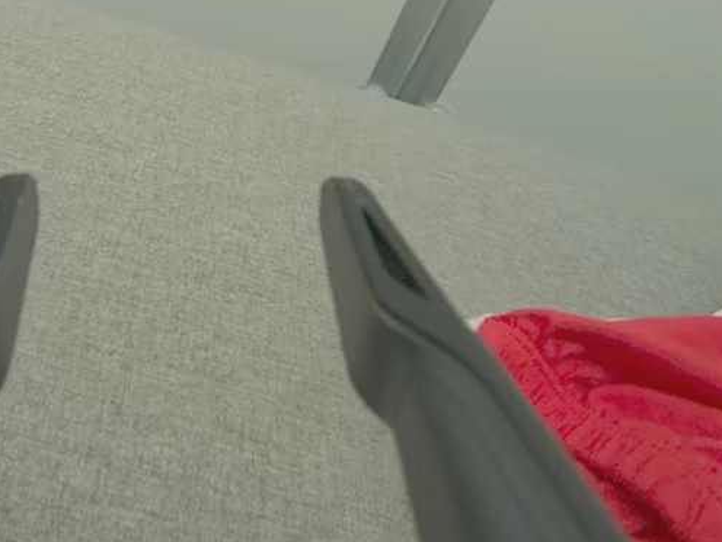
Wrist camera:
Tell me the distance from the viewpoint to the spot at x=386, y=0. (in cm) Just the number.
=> 69.4
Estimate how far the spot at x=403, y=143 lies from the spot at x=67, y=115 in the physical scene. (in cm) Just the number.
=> 17.4
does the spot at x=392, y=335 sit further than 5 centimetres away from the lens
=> Yes
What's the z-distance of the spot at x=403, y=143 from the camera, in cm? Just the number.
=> 38.0
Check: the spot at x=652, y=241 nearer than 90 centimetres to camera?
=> Yes
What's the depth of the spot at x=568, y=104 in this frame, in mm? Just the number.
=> 787
